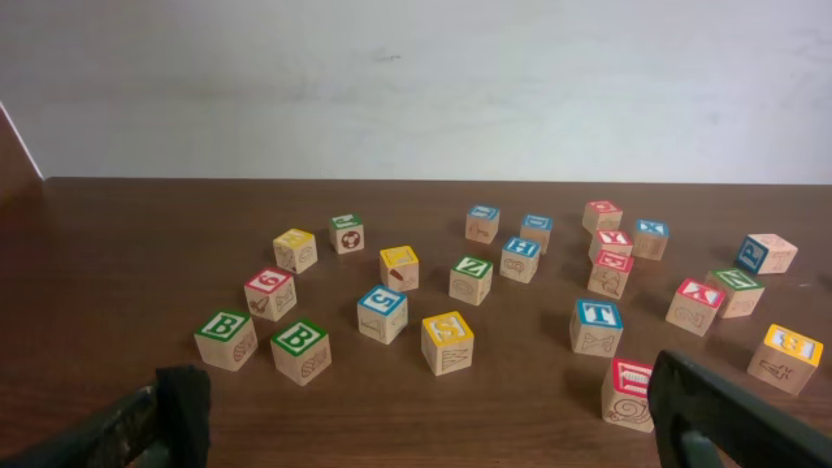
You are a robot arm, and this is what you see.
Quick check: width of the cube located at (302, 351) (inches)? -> 1.7 inches
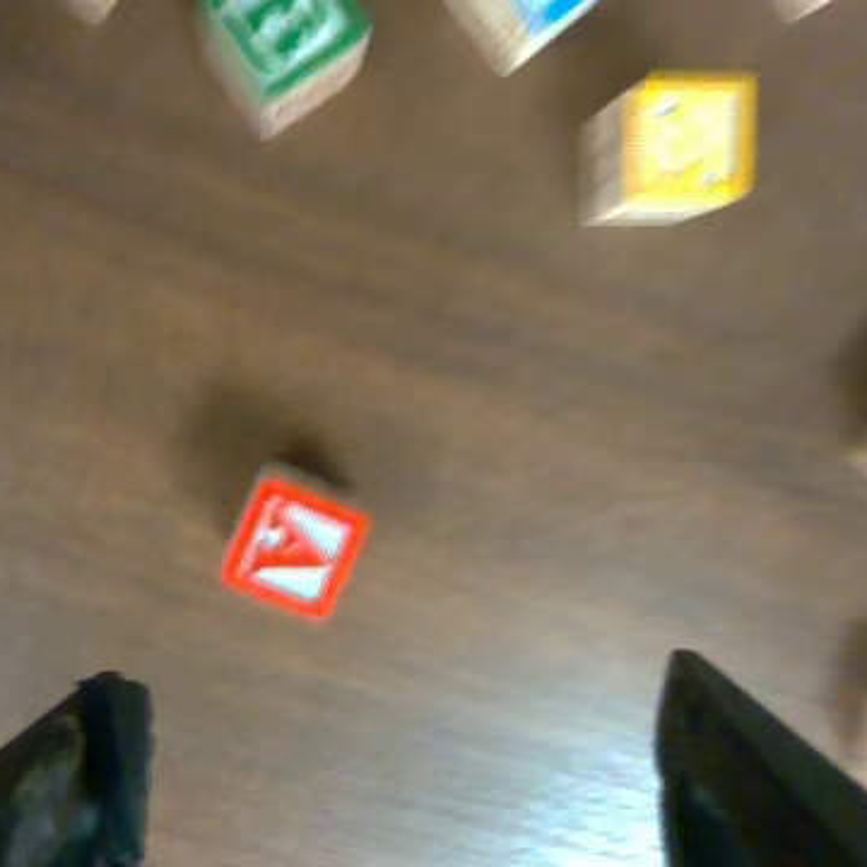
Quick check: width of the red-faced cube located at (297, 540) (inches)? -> 1.2 inches
